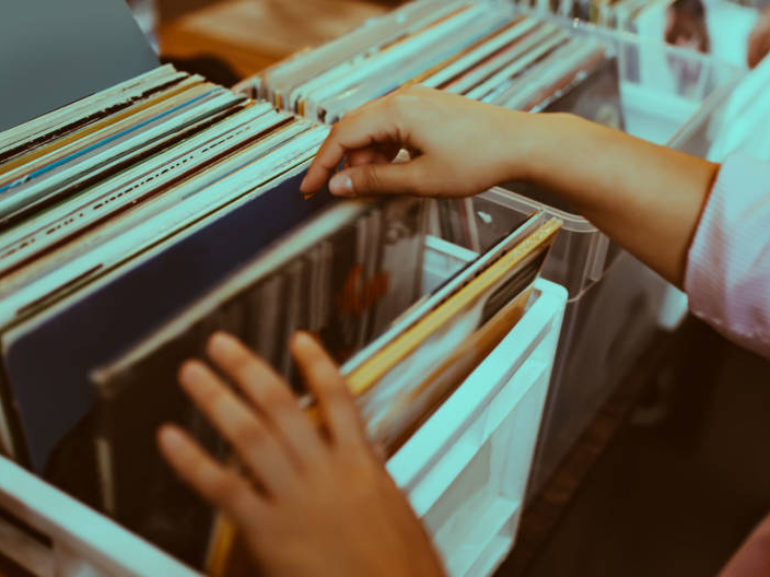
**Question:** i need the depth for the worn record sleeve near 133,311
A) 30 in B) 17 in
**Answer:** A

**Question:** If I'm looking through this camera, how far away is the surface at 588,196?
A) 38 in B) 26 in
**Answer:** A

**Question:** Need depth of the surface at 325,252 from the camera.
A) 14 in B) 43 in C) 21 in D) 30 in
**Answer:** D

